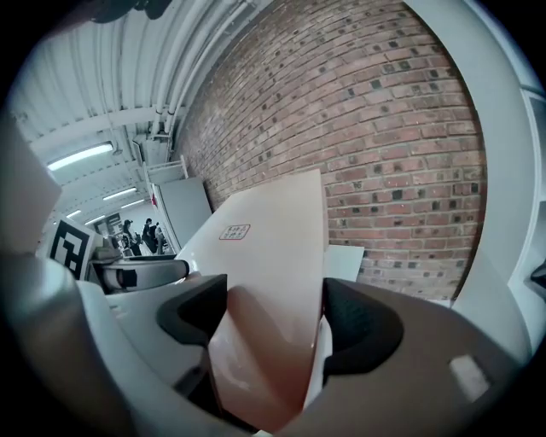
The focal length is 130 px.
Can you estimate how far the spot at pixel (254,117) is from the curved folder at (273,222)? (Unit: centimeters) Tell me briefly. Looks like 89.2 centimetres.
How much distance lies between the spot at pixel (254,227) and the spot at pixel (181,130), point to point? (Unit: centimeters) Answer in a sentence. It's about 263.4 centimetres.
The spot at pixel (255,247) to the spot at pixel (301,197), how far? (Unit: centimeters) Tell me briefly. 6.8 centimetres or so.
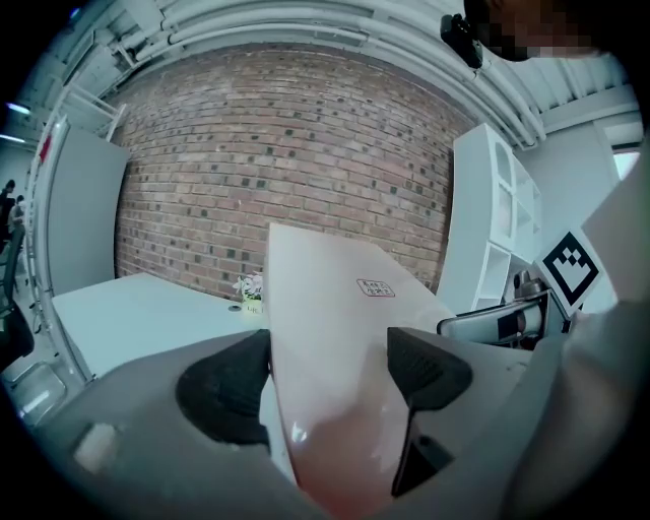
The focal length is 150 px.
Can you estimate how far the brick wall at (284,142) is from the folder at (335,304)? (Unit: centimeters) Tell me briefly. Looks like 81.8 centimetres.
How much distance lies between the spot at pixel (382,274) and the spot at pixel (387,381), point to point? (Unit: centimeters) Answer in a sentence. It's about 9.6 centimetres.
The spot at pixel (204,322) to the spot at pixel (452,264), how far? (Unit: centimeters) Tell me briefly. 116.6 centimetres or so.
